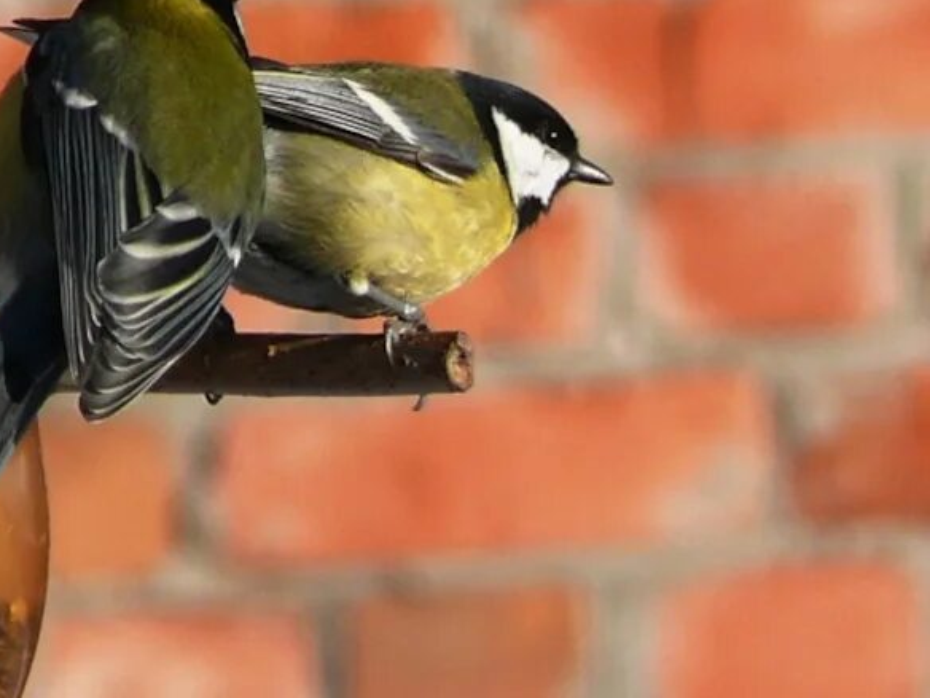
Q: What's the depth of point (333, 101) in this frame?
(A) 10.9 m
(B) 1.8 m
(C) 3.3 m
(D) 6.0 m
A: (B) 1.8 m
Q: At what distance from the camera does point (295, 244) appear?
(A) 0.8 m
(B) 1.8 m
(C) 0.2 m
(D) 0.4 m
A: (B) 1.8 m
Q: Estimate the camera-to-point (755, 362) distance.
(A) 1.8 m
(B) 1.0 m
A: (A) 1.8 m
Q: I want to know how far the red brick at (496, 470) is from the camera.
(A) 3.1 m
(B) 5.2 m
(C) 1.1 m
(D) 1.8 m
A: (D) 1.8 m
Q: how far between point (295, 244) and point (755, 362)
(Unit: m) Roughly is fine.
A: 0.2 m
